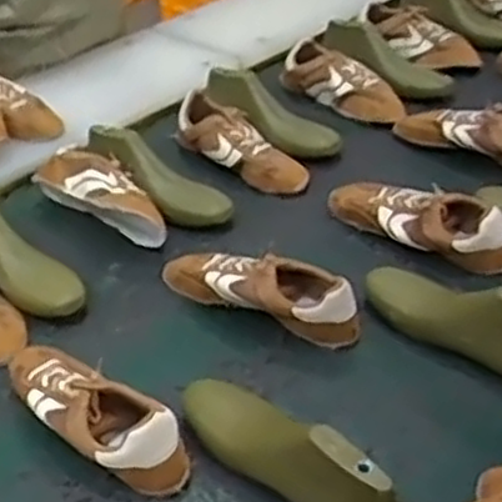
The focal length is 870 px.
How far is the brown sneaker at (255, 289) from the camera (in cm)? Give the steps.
Edges: (165, 265), (360, 333)
Physical size across the view ≈ 24.7 cm
Size in the image = sqrt((360 - 165)^2 + (333 - 265)^2) = 207 px
Distance from the camera = focal length * physical size / size in the image = 870 * 24.7 / 207 = 103.8 cm
